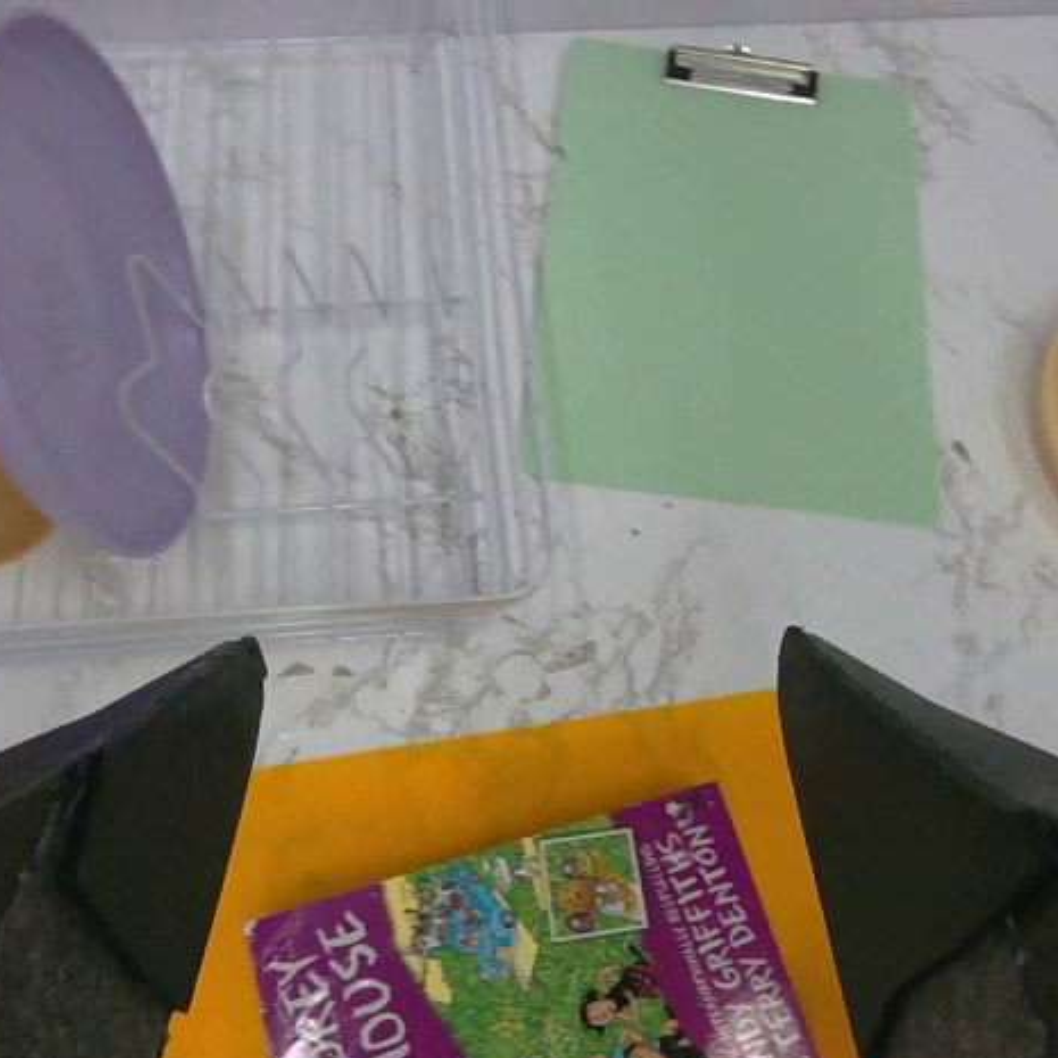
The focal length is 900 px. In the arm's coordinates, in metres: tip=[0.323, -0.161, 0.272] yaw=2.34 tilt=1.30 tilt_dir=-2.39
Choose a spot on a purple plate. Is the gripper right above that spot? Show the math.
Purple plate: at (42, 183)
Spot straight below the gripper: (481, 833)
Offset right in the image ≈ -0.167 m
Offset up in the image ≈ 0.209 m
Image right, in the arm's axes = (cos(yaw), sin(yaw)) = (cos(2.34), sin(2.34)) = (-0.696, 0.718)
Image up, in the arm's axes = (-sin(yaw), cos(yaw)) = (-0.718, -0.696)
Move = offset right * image right + offset up * image up = -0.167 * (-0.696, 0.718) + 0.209 * (-0.718, -0.696) = (-0.034, -0.265) m
New position = tip + move = (0.323, -0.161) + (-0.034, -0.265) = (0.289, -0.426) m
Length of the move = sqrt((-0.034)^2 + (-0.265)^2) = 0.267 m
Lined up (within 0.02 m)? 0.267 >= 0.02, so no
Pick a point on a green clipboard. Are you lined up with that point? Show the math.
Green clipboard: at (733, 340)
Spot straight below the gripper: (481, 833)
Offset right in the image ≈ 0.132 m
Offset up in the image ≈ 0.256 m
Image right, in the arm's axes = (cos(yaw), sin(yaw)) = (cos(2.34), sin(2.34)) = (-0.696, 0.718)
Image up, in the arm's axes = (-sin(yaw), cos(yaw)) = (-0.718, -0.696)
Move = offset right * image right + offset up * image up = 0.132 * (-0.696, 0.718) + 0.256 * (-0.718, -0.696) = (-0.276, -0.083) m
New position = tip + move = (0.323, -0.161) + (-0.276, -0.083) = (0.047, -0.244) m
Length of the move = sqrt((-0.276)^2 + (-0.083)^2) = 0.288 m
Lined up (within 0.02 m)? 0.288 >= 0.02, so no
